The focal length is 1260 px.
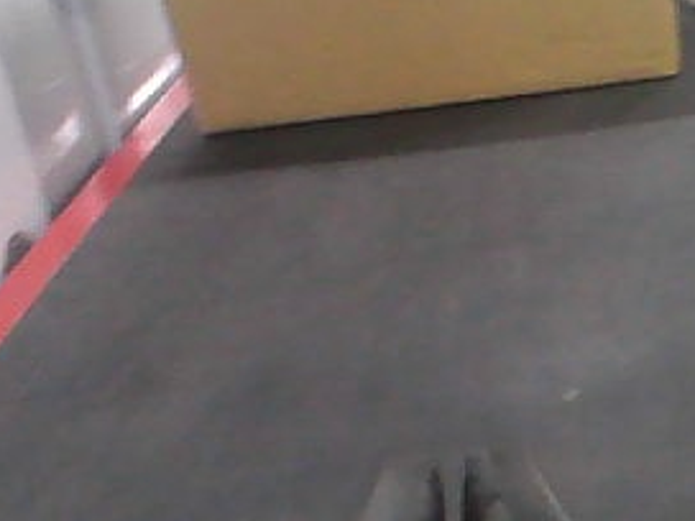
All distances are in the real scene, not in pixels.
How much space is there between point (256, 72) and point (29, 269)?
0.318 meters

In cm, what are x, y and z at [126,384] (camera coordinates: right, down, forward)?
(-13.1, 7.4, 76.8)

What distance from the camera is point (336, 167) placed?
108.0 centimetres

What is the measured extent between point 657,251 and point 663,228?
0.112ft

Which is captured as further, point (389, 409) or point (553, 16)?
point (553, 16)

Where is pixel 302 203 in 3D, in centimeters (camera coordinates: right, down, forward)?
(-3.6, -4.6, 101.1)

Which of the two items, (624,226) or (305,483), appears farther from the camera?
(624,226)

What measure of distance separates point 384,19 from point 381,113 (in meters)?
0.093

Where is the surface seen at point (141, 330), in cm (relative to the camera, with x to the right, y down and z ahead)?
(-13.3, 4.6, 83.7)

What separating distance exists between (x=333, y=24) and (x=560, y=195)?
34.9 centimetres

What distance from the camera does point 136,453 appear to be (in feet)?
2.263

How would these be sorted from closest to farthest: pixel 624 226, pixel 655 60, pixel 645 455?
1. pixel 645 455
2. pixel 624 226
3. pixel 655 60

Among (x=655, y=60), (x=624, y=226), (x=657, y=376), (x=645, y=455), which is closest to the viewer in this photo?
(x=645, y=455)

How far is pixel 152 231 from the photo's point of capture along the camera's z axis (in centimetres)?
101.4

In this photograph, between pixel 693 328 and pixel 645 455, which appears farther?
pixel 693 328

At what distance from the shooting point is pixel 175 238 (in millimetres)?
990

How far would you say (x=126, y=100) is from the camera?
4.542 feet

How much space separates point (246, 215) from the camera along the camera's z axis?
3.289 feet

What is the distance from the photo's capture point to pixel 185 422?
2.327 ft

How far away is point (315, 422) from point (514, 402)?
0.107 m

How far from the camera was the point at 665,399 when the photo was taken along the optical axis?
62.9 centimetres

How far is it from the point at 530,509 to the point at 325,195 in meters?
0.907

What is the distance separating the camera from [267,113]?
1.215 metres
